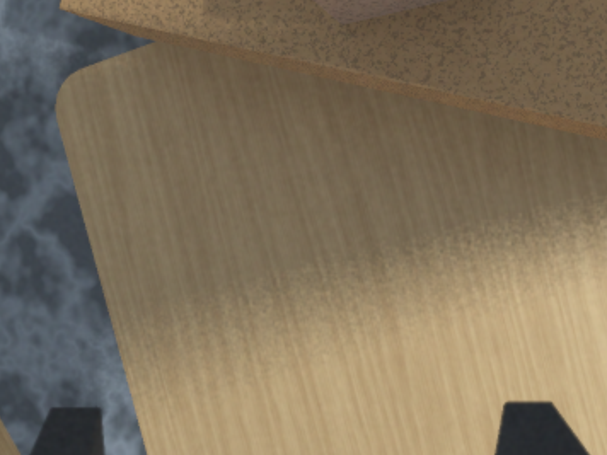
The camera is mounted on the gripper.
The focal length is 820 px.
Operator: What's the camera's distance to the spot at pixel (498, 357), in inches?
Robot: Approximately 11.3 inches.
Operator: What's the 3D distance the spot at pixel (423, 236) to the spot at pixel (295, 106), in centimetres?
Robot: ~6.6 centimetres
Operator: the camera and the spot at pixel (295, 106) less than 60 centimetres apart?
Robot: yes
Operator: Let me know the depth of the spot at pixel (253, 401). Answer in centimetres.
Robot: It's 31.0 centimetres away.
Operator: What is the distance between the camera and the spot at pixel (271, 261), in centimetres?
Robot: Approximately 30.5 centimetres.
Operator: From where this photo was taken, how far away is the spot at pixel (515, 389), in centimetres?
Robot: I'd estimate 28.5 centimetres.
